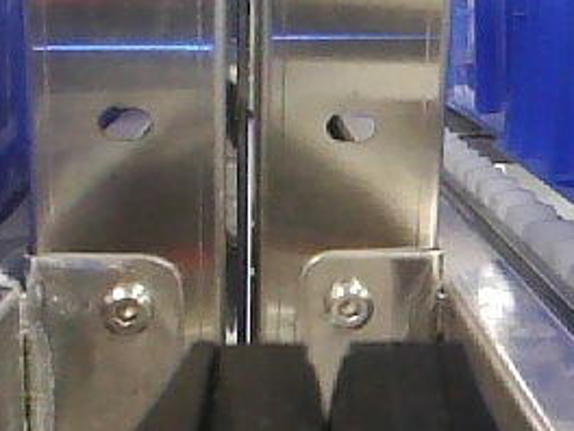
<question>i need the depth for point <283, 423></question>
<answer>0.096 m</answer>
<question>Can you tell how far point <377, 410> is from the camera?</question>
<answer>0.095 m</answer>
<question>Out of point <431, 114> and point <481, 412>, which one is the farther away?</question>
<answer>point <431, 114></answer>
